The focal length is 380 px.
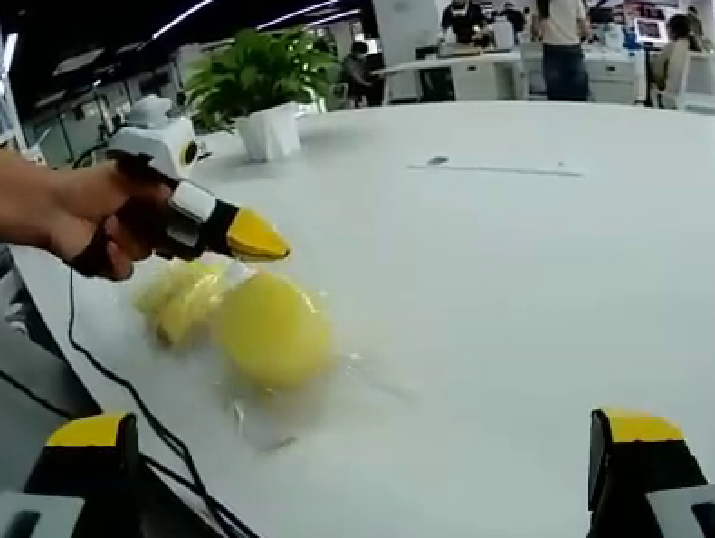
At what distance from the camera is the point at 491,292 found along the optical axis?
318 millimetres

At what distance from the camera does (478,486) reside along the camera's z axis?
18.0 centimetres

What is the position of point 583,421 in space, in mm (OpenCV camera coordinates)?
(138, 96, 192)

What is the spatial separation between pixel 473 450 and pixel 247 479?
0.468 ft

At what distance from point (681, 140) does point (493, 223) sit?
546mm

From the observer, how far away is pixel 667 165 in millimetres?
446

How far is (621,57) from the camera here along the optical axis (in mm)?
2146

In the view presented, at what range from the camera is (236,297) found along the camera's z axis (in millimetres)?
273

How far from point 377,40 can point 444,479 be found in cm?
619.7

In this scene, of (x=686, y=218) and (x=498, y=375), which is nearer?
(x=498, y=375)

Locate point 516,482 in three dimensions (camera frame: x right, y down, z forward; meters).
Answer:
(0.087, 0.120, 0.174)

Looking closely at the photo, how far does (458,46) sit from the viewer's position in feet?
11.812

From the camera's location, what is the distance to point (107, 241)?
0.264 metres

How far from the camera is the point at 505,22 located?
4407mm

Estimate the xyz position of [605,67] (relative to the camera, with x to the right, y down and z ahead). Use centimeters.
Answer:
(190.7, -152.3, 216.9)

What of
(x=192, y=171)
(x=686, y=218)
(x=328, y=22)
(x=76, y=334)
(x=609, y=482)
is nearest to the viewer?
(x=609, y=482)

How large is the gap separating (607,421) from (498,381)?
157mm

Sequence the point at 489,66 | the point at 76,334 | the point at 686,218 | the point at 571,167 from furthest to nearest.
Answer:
the point at 489,66
the point at 571,167
the point at 76,334
the point at 686,218

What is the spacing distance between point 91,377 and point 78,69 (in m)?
7.002

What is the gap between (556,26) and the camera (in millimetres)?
1952

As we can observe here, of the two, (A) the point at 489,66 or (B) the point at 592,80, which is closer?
(B) the point at 592,80

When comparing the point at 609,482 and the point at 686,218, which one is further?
the point at 686,218

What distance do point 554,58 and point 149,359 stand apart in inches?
111.45
